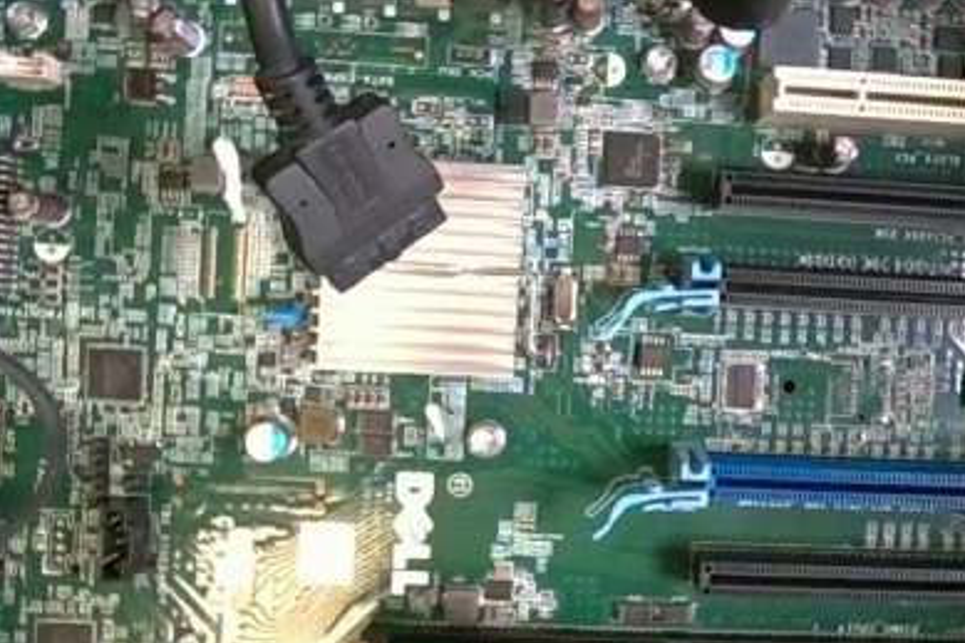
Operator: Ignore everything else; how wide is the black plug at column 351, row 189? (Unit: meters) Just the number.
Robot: 0.022
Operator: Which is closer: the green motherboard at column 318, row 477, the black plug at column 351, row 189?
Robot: black plug
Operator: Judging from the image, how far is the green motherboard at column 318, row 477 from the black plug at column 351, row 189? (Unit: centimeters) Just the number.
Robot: 8.9
